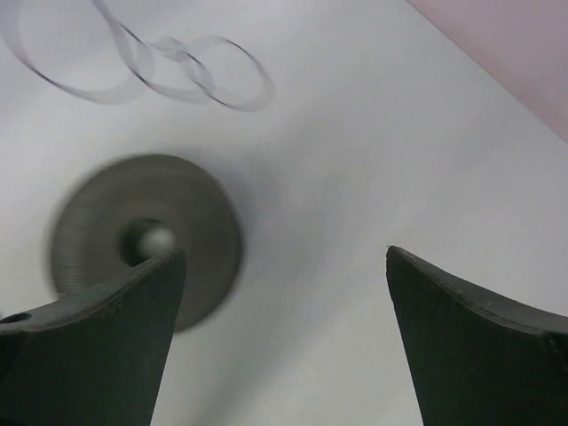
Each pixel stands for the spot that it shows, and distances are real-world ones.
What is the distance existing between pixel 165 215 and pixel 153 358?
0.910ft

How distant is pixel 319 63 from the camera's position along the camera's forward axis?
1.673 ft

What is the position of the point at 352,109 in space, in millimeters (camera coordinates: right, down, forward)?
(96, -143, 493)

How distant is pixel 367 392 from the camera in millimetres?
396

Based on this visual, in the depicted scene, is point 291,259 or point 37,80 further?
point 37,80

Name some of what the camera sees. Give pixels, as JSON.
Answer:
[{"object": "blurred cable", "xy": [240, 106]}]

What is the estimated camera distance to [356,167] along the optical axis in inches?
18.50

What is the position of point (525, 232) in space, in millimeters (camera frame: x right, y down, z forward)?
(324, 31, 458)

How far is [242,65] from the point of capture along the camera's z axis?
0.502 m

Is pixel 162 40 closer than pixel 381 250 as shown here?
No

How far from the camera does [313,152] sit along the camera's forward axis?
0.472 m

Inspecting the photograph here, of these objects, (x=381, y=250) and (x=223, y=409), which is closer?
(x=223, y=409)

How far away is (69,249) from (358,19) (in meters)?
0.509

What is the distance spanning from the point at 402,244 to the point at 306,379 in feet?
0.666

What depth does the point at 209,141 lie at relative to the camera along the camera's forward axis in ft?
1.535

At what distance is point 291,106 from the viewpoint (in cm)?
48.9

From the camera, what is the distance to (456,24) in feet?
1.662

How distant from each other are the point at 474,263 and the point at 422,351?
390mm
